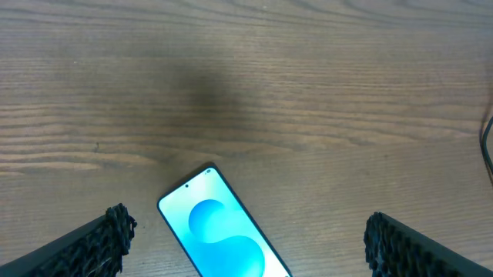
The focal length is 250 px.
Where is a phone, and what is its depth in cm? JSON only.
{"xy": [225, 243], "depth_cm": 26.0}
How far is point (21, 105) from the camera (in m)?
0.28
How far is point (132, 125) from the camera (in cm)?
29.1
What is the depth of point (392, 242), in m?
0.08
